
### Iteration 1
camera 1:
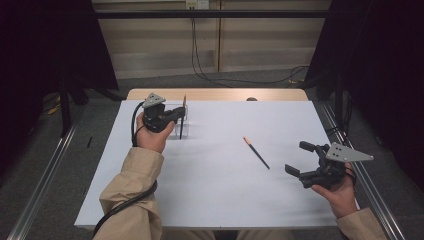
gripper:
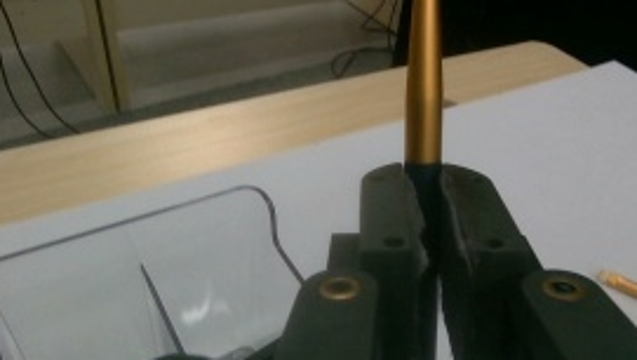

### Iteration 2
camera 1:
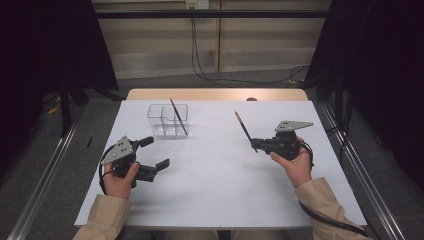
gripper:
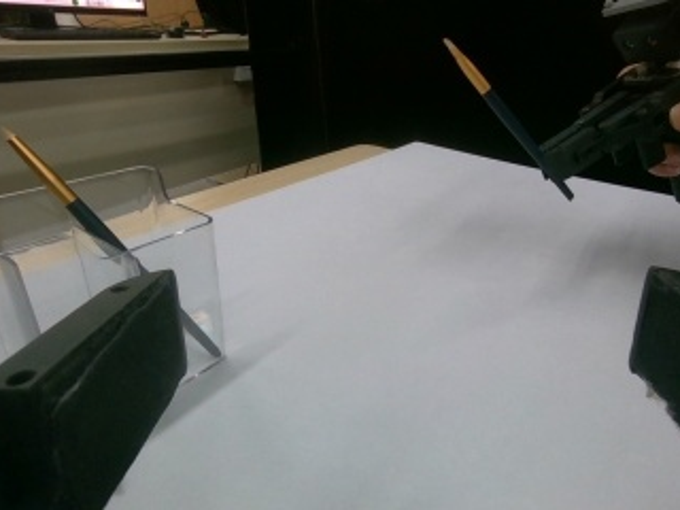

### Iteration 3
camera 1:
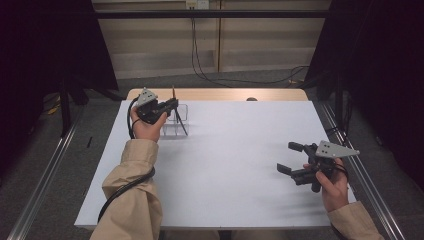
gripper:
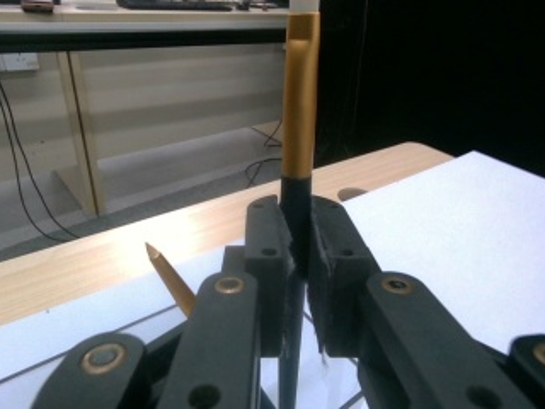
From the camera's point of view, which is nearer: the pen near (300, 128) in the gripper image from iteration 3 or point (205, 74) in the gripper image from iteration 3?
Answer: the pen near (300, 128) in the gripper image from iteration 3
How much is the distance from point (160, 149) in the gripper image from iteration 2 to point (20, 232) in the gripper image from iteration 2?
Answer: 162.1 centimeters
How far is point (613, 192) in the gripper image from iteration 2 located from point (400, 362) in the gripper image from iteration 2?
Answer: 42.2 centimeters
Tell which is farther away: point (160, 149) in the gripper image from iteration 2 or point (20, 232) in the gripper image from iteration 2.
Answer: point (160, 149) in the gripper image from iteration 2
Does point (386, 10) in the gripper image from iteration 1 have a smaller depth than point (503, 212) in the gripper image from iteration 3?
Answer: no
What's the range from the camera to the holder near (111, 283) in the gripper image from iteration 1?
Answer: 17.5 centimeters
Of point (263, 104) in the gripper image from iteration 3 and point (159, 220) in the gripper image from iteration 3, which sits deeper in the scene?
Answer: point (263, 104) in the gripper image from iteration 3
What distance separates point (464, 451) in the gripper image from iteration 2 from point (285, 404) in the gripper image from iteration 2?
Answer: 9.1 centimeters
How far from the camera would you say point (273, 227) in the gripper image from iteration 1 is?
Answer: 18.7 centimeters
